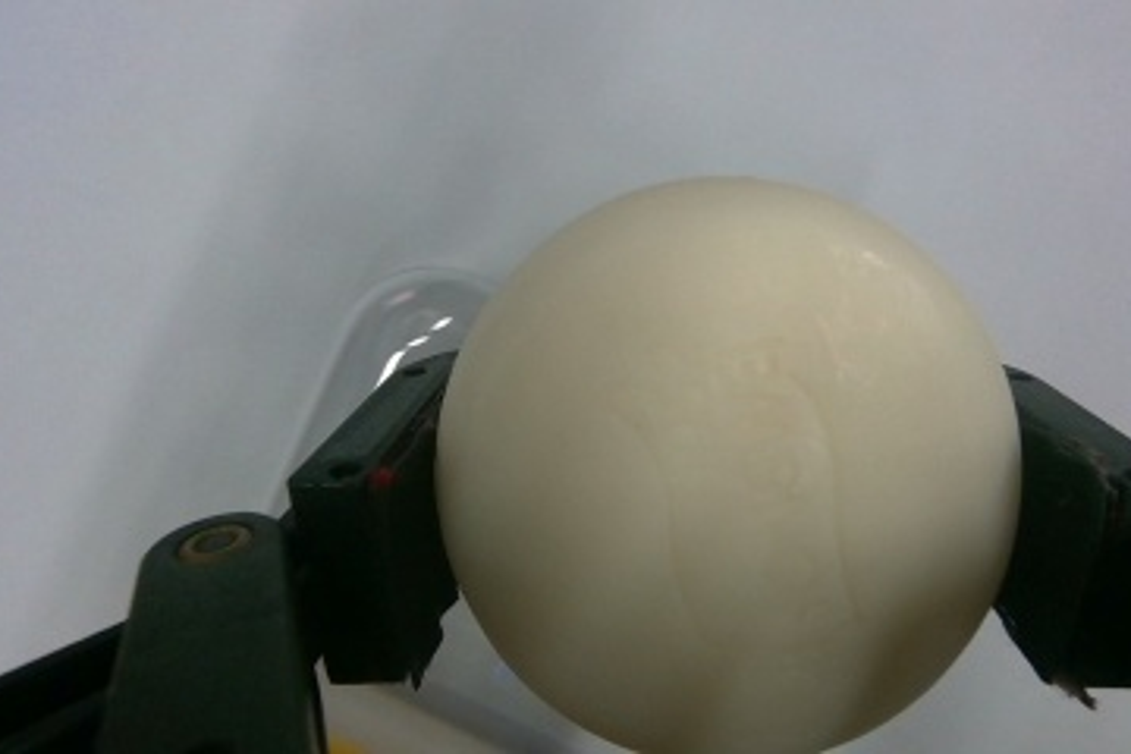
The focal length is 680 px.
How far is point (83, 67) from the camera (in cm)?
16.1
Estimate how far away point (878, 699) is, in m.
0.075
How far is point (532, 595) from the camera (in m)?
0.075
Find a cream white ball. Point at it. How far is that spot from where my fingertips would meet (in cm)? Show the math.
Where the fingertips would meet: at (706, 416), depth: about 11.2 cm
Cream white ball: at (730, 450), depth: about 6.9 cm
Forward = object depth - fingertip depth = 6.9 - 11.2 = -4.3 cm
Right of the fingertips: about -0.2 cm
Down from the fingertips: about 0.1 cm
Straight-line distance = sqrt(forward^2 + right^2 + down^2) = sqrt((-4.3)^2 + (-0.2)^2 + 0.1^2) = 4.3 cm
